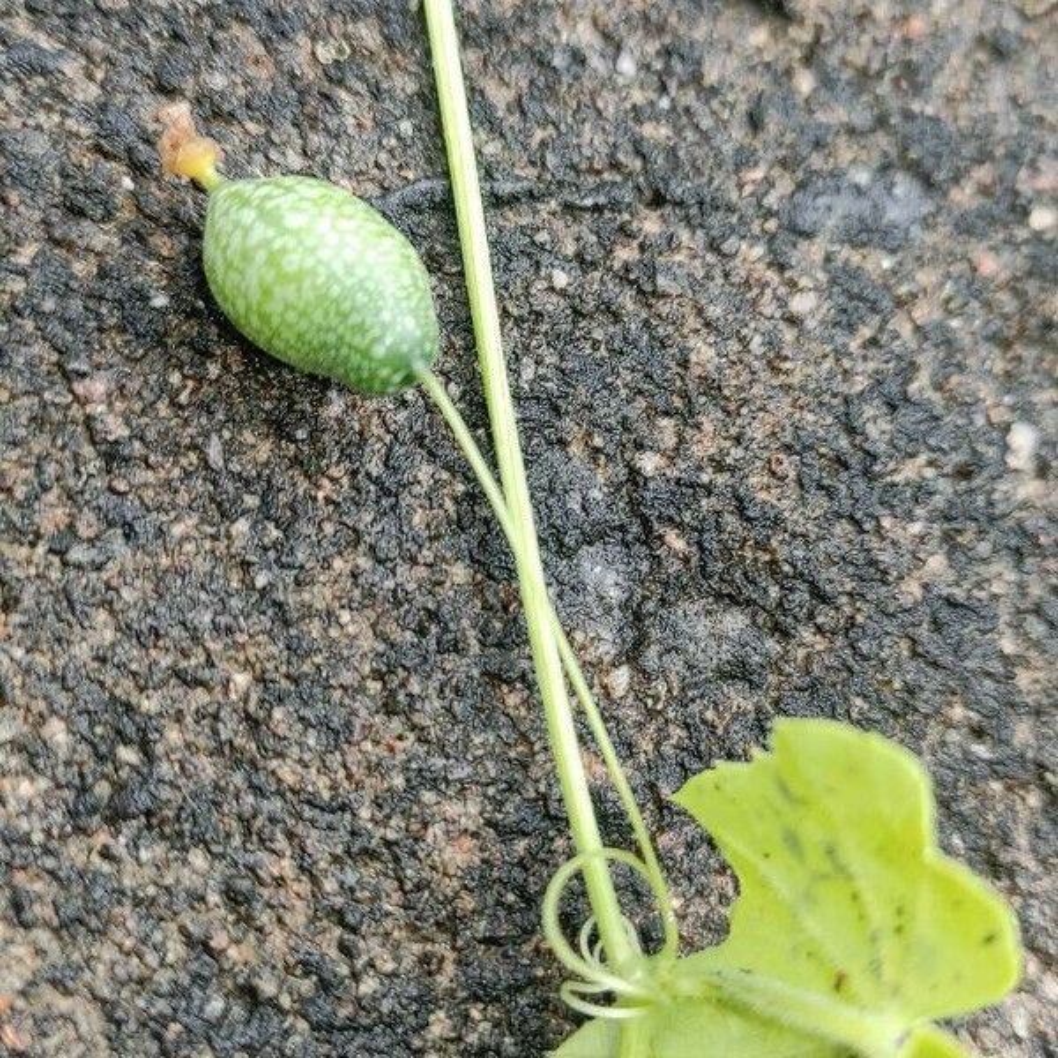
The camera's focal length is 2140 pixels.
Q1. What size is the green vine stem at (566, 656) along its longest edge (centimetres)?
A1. 5.6

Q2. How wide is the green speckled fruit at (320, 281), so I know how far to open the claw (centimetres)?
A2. 1.6

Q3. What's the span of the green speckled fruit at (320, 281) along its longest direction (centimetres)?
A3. 2.4

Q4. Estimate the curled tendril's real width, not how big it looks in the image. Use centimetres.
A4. 1.0

